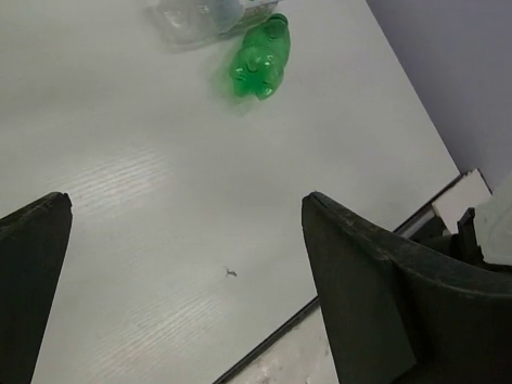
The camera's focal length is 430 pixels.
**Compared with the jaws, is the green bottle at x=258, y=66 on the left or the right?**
right

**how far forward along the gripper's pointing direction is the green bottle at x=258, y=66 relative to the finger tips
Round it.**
around 0.28 m

